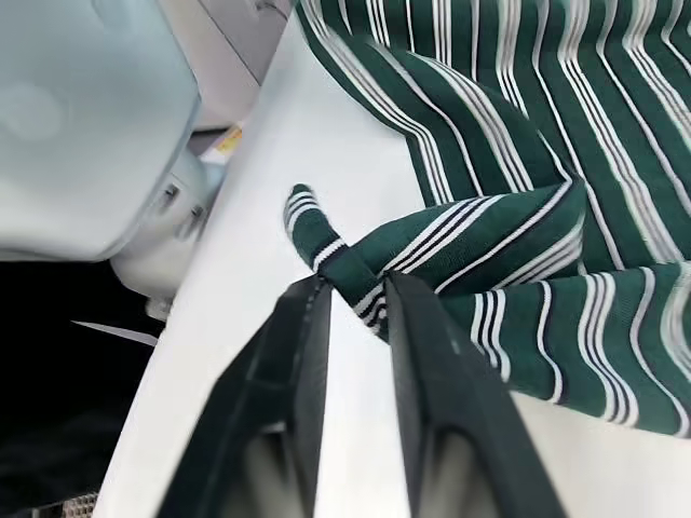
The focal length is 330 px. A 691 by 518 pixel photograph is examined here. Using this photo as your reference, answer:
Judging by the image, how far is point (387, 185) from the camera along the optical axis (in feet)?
0.675

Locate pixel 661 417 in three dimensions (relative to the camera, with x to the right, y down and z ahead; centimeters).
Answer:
(12.4, 5.6, 12.6)

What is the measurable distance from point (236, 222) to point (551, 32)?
24.2 cm

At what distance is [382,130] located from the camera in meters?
0.225

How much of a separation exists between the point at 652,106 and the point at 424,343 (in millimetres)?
240

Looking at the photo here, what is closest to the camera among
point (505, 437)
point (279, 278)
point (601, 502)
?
point (505, 437)

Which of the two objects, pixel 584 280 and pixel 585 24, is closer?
pixel 584 280

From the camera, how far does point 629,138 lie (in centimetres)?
18.6

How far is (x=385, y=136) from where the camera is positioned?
0.223 meters

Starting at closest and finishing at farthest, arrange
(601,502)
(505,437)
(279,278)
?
(505,437) → (601,502) → (279,278)

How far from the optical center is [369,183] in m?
0.209

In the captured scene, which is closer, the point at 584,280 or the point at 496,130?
the point at 584,280

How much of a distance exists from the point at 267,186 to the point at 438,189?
115 millimetres

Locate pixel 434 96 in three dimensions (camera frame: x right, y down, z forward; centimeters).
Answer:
(5.8, -11.6, 21.3)

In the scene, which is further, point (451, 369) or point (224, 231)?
point (224, 231)

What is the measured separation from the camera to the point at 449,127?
21.2 centimetres

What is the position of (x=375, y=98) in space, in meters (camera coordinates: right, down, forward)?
(0.020, -0.119, 0.222)

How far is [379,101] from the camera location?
0.727ft

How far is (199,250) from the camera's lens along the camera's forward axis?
0.744ft

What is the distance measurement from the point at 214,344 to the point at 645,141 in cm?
27.0

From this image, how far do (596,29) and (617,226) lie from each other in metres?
0.143

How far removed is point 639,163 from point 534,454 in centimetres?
20.6

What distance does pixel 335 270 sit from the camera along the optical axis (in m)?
0.095
